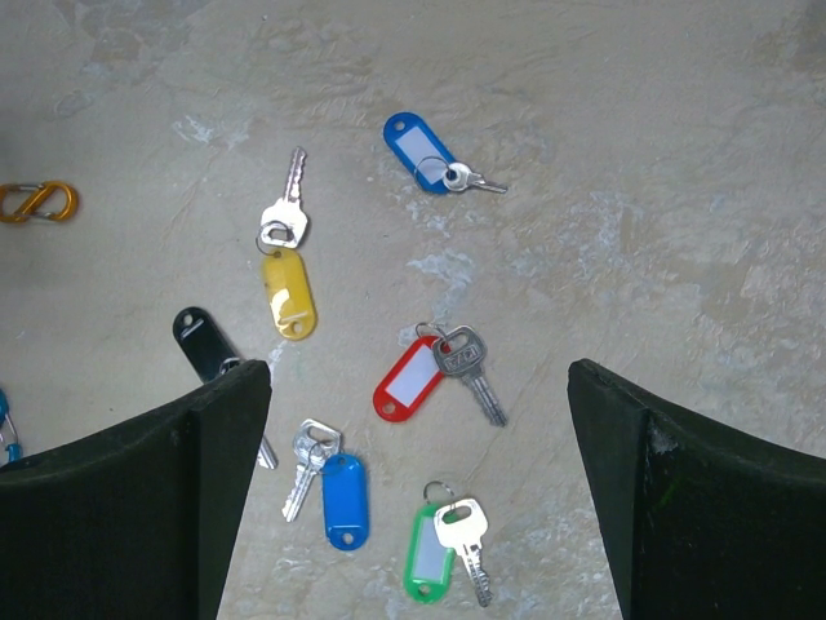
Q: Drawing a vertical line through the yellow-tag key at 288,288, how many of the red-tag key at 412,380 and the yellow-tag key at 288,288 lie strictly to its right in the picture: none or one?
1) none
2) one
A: 2) one
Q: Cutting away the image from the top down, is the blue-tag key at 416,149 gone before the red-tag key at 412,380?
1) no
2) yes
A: 2) yes
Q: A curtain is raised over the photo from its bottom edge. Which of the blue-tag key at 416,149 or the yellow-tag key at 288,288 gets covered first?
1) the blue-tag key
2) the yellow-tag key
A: 2) the yellow-tag key
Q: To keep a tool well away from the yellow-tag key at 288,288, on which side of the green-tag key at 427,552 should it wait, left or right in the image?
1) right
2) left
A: 1) right
